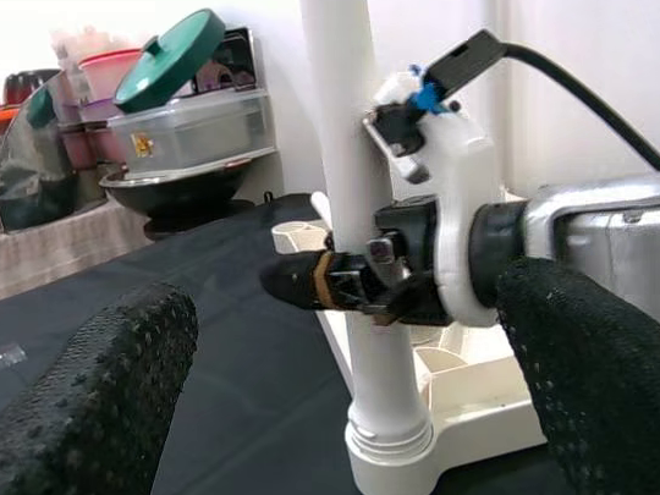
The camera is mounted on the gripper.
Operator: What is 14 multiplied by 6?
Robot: 14 multiplied by 6 is 84.
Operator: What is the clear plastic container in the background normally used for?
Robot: It is normally used for storing things such as food or small household items.
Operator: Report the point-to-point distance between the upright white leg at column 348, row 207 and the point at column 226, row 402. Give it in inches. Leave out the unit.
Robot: 8.9
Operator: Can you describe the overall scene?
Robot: Two dark, textured gripper fingers reach in from the sides over a dark surface. Between them are a white post and a robotic arm with black, white and silver parts and a cable. Containers and bowls are piled up on the left, against a pale wall.
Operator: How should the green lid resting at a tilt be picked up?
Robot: Grip its knob and lift it gently.
